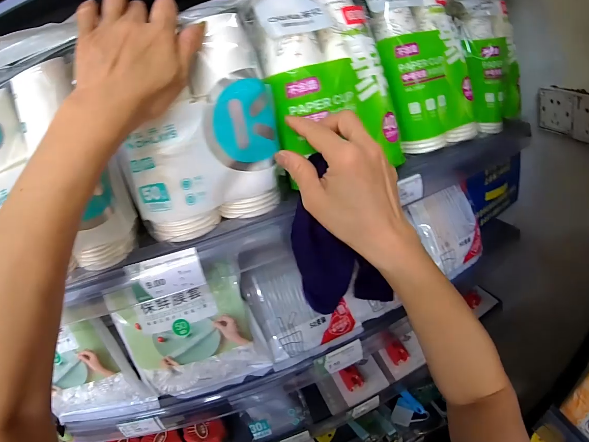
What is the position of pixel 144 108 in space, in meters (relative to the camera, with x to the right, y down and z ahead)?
(-0.100, -0.076, 0.189)

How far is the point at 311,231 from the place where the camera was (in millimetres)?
275

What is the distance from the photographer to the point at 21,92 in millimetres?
171

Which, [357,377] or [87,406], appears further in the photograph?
[357,377]

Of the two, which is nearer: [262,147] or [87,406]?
[262,147]

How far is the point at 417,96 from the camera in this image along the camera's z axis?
346 mm

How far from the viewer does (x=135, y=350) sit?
0.336m

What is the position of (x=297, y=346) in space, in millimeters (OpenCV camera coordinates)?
(8, 175, 424)

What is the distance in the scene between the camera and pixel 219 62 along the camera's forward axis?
9.52 inches

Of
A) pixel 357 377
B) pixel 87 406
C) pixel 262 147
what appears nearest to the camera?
pixel 262 147

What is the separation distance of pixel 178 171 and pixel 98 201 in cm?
7.6

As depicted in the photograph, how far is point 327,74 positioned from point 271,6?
0.086m

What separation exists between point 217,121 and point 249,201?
86 millimetres

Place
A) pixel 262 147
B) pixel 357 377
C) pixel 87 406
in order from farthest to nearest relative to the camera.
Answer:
1. pixel 357 377
2. pixel 87 406
3. pixel 262 147

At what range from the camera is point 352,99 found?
0.973 feet

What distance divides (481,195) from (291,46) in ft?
1.619

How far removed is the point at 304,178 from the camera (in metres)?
0.253

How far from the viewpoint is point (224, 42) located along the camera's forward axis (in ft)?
0.778

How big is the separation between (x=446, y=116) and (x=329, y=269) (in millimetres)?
251

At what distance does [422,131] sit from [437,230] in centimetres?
19.5

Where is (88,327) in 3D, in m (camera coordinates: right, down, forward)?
(-0.243, 0.136, 0.313)

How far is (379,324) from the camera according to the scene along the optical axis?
459 mm
